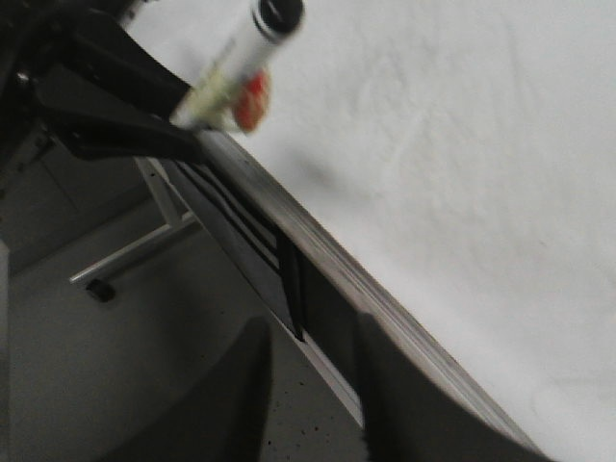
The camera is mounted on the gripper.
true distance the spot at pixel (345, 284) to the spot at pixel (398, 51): 127mm.
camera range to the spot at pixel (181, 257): 1410mm.
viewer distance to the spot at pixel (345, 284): 261mm.
